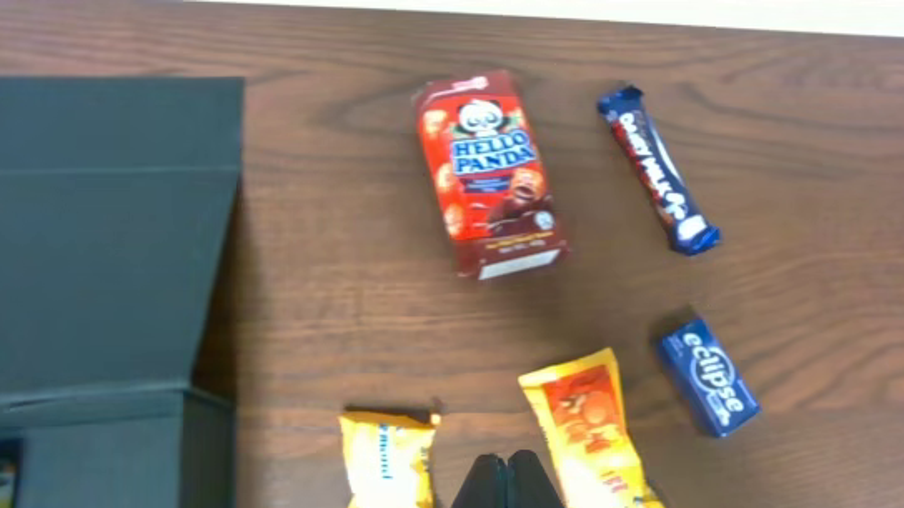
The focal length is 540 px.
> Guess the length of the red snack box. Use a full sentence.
The longest visible dimension of the red snack box is 14.2 centimetres.
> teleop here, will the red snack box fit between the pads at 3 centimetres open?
no
